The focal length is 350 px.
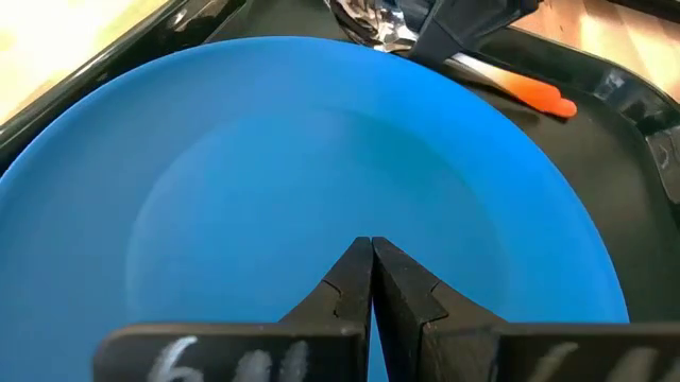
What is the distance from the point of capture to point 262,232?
0.492 feet

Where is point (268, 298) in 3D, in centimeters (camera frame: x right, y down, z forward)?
(-2.9, 4.1, 13.5)

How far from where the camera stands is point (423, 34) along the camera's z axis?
8.57 inches

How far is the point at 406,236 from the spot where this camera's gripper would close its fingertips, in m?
0.058

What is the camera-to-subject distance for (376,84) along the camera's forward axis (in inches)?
7.85

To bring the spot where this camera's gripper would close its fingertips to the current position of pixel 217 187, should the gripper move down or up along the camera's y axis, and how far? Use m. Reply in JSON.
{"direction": "up", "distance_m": 0.022}

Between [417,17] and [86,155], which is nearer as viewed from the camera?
[86,155]

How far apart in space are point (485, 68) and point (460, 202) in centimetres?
12.8

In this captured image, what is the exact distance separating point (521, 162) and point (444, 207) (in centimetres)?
4.8

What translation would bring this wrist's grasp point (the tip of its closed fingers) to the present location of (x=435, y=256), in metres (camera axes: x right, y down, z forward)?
(0.033, 0.010, 0.051)

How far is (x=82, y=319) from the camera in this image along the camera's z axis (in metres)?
0.114

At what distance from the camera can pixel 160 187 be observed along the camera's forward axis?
0.151 m

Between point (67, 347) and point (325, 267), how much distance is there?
9.1 centimetres

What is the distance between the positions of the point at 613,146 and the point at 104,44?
13.59 inches

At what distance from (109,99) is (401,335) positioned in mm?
152

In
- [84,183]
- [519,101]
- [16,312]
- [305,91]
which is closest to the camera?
[16,312]

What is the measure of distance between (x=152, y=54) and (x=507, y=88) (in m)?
0.235

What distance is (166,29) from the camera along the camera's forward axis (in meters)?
0.201

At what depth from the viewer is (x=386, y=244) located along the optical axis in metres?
0.100

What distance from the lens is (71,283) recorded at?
0.387 ft

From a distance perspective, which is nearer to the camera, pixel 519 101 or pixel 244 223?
pixel 244 223

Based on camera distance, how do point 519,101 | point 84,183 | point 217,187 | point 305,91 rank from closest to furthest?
point 84,183, point 217,187, point 305,91, point 519,101

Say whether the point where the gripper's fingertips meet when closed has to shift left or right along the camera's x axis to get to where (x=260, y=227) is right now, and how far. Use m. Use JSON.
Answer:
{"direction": "left", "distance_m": 0.046}

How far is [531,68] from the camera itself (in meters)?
0.277

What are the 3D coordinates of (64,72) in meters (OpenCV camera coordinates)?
(-0.153, -0.067, 0.188)

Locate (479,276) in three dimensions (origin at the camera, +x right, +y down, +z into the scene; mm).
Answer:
(64, 38, 159)

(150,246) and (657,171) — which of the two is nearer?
(150,246)
